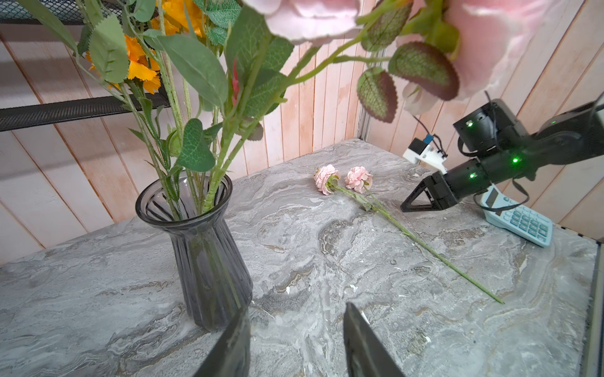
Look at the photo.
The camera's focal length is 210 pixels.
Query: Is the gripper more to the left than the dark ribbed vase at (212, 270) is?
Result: no
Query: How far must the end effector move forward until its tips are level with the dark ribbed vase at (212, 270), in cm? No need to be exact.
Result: 13
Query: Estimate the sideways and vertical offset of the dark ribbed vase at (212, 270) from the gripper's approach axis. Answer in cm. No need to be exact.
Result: left 10 / down 11
